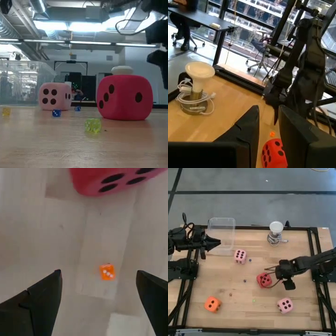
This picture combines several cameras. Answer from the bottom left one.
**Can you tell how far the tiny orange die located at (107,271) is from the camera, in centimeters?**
16.6 cm

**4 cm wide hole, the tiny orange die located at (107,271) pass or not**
Yes

